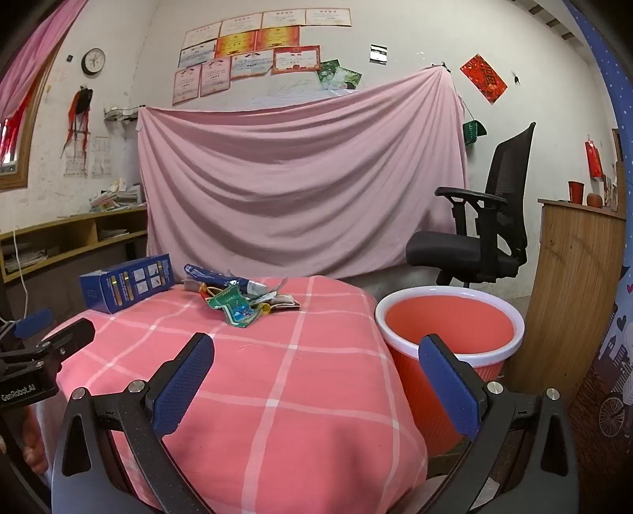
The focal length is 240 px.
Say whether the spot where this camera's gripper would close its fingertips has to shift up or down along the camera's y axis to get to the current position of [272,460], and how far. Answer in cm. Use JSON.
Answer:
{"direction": "down", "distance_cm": 8.6}

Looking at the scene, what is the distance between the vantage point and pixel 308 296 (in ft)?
1.476

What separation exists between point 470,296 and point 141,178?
5.476 ft

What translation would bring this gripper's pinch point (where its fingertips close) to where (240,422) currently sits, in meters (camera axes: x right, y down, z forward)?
(-0.055, 0.079, 0.016)

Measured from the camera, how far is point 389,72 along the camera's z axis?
1.031 meters

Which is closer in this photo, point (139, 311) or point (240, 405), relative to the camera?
point (240, 405)

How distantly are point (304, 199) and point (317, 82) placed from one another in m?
0.699

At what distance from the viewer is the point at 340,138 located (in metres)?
1.121

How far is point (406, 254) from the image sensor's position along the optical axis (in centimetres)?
80.2

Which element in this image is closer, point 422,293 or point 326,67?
point 422,293

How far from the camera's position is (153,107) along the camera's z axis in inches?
39.66

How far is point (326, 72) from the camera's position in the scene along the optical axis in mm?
1051

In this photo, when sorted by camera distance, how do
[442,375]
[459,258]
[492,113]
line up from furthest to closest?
[492,113]
[459,258]
[442,375]

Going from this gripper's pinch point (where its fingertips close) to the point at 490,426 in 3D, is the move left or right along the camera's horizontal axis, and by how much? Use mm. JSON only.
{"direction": "right", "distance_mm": 49}

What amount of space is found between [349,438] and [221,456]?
0.088m

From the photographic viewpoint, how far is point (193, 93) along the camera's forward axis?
1.079m

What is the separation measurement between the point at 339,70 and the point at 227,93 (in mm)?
654

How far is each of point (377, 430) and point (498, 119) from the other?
5.988ft

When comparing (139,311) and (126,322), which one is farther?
(139,311)

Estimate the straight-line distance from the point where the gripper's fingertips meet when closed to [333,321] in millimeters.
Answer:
206

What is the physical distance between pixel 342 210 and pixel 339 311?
2.997 feet

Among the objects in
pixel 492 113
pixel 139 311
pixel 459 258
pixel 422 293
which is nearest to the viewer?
pixel 139 311

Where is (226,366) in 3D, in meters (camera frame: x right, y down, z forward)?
(-0.088, 0.103, 0.219)

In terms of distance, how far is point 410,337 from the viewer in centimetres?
48.1

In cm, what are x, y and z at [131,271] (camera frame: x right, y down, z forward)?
(-35.0, 1.4, 37.0)

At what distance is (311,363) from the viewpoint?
0.759ft

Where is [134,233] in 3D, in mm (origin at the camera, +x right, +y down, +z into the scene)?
(-943, -160, 1016)
